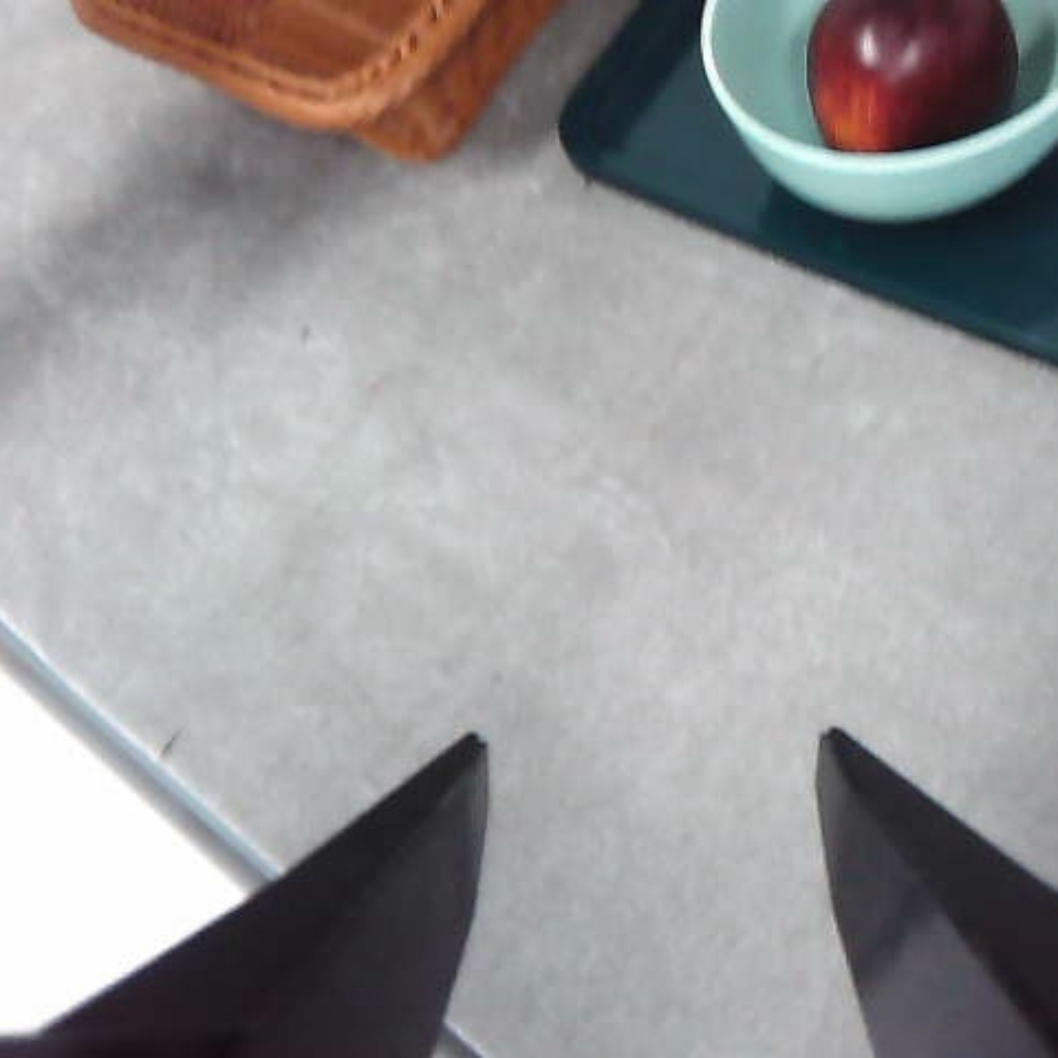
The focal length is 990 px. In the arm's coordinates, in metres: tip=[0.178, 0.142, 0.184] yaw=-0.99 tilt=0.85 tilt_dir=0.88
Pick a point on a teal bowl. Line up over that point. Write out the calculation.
Teal bowl: at (754, 38)
Going straight down, the gripper lands at: (840, 885)
Gap right in the image ≈ -0.001 m
Gap up in the image ≈ 0.257 m
Image right, in the arm's axes = (cos(yaw), sin(yaw)) = (cos(-0.99), sin(-0.99)) = (0.549, -0.836)
Image up, in the arm's axes = (-sin(yaw), cos(yaw)) = (0.836, 0.549)
Move = gap right · image right + gap up · image up = -0.001 · (0.549, -0.836) + 0.257 · (0.836, 0.549) = (0.214, 0.142) m
Goal = tip + move = (0.178, 0.142) + (0.214, 0.142) = (0.392, 0.284) m
Distance to move = √(0.214² + 0.142²) = 0.257 m
Lined up already (within 0.02 m)? 0.257 ≥ 0.02, so no
